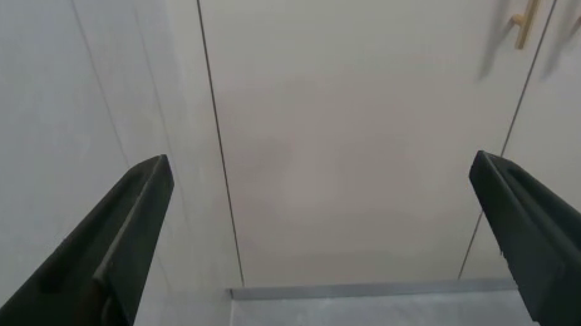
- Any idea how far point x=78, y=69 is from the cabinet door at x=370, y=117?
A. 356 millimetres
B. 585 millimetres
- A
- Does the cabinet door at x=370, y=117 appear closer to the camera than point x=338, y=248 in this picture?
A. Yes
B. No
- A
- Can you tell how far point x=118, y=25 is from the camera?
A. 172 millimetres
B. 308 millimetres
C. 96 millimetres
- B
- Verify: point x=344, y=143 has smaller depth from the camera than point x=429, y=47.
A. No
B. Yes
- A
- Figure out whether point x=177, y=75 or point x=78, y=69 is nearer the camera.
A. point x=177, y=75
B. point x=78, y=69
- B
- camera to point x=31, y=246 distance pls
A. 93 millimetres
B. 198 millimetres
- B
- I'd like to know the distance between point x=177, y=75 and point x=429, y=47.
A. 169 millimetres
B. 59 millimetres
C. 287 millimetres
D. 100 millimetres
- C
